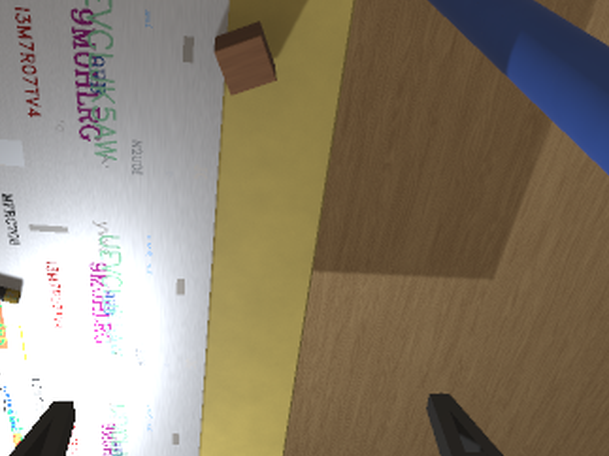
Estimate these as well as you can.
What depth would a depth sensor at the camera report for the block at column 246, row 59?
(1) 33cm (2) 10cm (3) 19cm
(1) 33cm
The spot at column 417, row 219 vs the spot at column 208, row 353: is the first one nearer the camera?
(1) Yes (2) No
(2) No
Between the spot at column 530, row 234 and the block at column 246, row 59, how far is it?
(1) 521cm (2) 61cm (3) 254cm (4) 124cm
(4) 124cm
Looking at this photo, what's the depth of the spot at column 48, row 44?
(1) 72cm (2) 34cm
(2) 34cm
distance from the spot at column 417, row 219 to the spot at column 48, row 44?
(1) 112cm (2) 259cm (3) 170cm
(1) 112cm
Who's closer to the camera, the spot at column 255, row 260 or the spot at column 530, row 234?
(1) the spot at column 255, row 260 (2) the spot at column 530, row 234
(1) the spot at column 255, row 260
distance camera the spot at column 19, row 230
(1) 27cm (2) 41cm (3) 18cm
(2) 41cm
